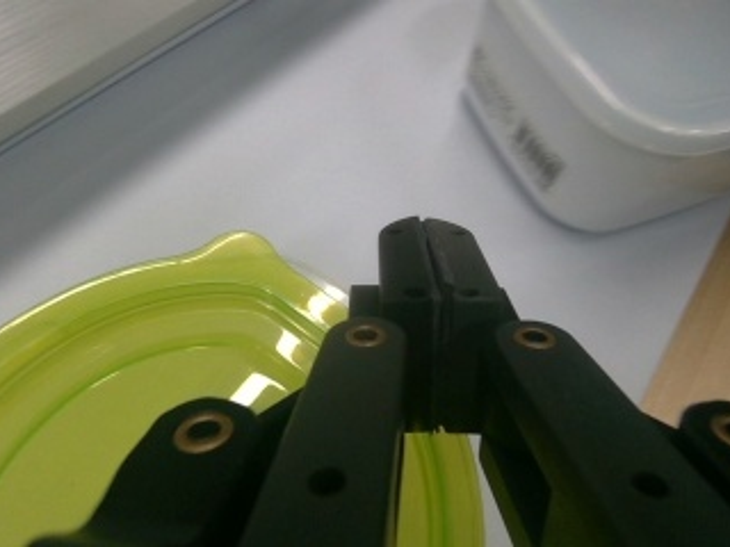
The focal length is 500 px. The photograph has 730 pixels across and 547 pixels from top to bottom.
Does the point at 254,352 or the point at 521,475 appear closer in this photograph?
the point at 521,475

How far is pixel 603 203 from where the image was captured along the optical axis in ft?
0.57

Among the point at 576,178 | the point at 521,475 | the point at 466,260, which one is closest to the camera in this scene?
the point at 521,475

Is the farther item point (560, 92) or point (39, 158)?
point (39, 158)

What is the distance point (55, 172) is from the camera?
19.3 cm

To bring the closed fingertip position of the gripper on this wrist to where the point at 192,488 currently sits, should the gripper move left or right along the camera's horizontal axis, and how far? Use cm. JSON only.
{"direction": "left", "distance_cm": 3.4}

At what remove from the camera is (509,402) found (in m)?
0.07

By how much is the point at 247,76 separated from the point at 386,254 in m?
0.16

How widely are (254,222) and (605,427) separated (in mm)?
154

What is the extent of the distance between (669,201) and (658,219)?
0.03 metres

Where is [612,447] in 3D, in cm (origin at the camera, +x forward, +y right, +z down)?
(5.5, 2.8, 2.0)

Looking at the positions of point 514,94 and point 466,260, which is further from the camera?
point 514,94

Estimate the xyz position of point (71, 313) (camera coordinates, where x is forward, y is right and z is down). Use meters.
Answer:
(0.156, -0.090, 0.012)

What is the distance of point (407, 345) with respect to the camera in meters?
0.08

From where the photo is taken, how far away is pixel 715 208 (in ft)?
0.70

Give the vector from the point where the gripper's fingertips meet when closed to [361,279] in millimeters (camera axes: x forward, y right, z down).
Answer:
(72, -16, 0)

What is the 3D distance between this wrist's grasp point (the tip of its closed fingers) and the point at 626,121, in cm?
8.1

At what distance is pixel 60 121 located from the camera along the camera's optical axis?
20.4cm

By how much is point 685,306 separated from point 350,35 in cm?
19.5

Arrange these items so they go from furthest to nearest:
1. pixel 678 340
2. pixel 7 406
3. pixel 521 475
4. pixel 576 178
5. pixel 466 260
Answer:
pixel 678 340 > pixel 576 178 > pixel 7 406 > pixel 466 260 > pixel 521 475

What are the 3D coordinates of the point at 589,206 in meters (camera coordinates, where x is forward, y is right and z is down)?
(0.176, 0.082, -0.025)

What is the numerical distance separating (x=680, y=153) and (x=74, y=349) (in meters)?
0.19

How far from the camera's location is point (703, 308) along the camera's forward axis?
0.20 metres

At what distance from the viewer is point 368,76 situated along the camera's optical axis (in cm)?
23.2

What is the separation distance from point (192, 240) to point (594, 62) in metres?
0.15

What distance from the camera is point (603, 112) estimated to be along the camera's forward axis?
0.464 ft

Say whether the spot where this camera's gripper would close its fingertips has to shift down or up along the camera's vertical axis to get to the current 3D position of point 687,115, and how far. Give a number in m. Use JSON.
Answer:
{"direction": "up", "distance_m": 0.048}
